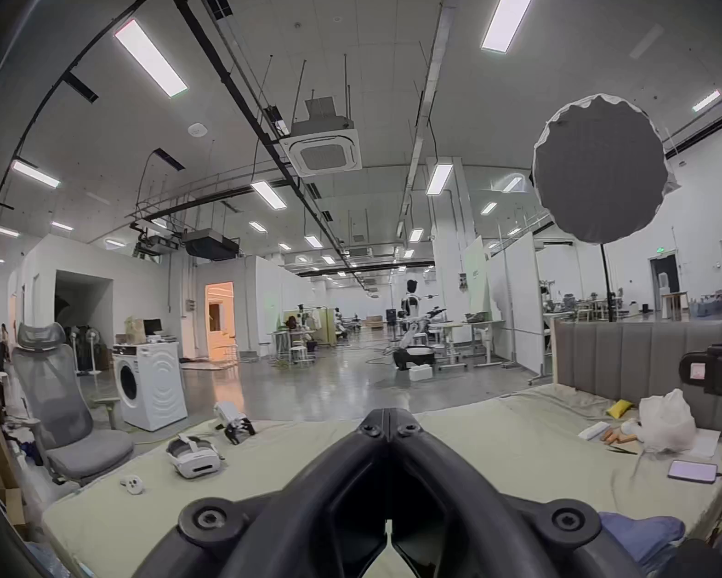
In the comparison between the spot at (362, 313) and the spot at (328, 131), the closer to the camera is the spot at (328, 131).
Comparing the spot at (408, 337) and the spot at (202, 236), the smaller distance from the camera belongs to the spot at (408, 337).
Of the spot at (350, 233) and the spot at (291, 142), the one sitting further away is the spot at (350, 233).
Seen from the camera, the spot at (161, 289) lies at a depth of 6.42 m.
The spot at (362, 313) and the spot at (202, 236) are 5.09 m apart.
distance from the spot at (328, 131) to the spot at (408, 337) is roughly 3.44 m
